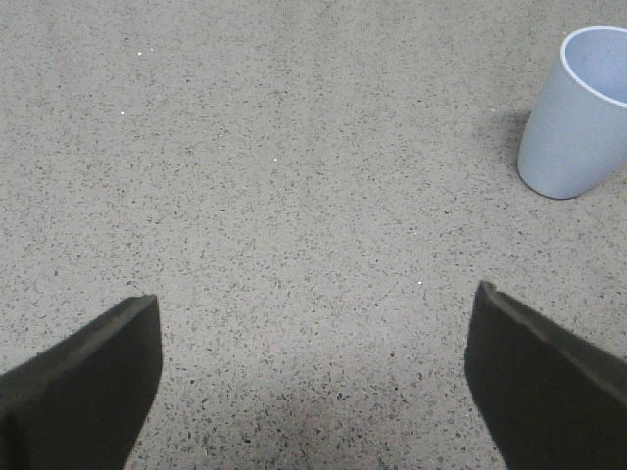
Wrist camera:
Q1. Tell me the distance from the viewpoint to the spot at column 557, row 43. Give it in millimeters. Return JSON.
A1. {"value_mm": 473}

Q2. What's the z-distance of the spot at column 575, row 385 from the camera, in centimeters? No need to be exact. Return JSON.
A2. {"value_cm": 7}

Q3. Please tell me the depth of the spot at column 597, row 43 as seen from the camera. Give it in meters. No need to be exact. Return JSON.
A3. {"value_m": 0.32}

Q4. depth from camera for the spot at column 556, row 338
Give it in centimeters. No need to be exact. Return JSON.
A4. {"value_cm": 8}

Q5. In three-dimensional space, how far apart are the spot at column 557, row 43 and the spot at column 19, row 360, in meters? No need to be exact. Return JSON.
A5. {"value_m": 0.52}

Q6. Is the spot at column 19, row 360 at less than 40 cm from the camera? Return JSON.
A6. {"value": true}

